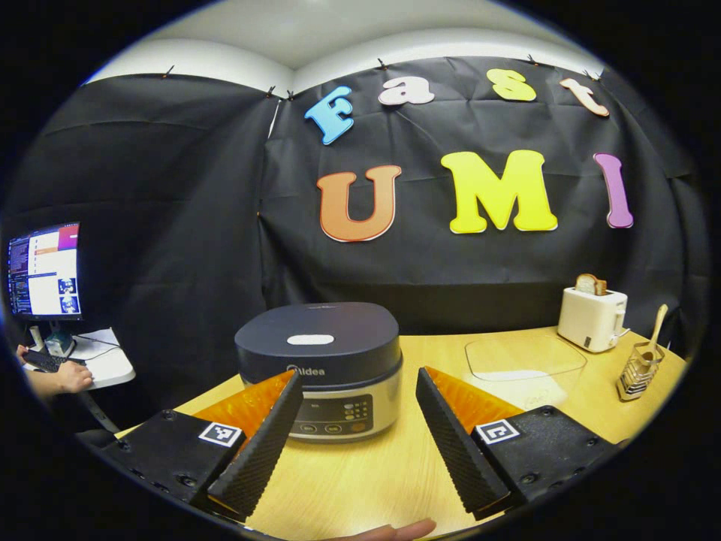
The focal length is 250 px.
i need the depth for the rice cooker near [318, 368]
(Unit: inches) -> Around 7.8 in.
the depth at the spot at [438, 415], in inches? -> Around 3.6 in.
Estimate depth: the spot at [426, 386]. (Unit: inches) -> Around 4.7 in.
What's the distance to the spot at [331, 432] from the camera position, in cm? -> Around 20.8 cm.
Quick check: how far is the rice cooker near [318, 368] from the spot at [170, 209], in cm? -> Around 84.7 cm.
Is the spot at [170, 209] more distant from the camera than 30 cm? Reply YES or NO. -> YES.
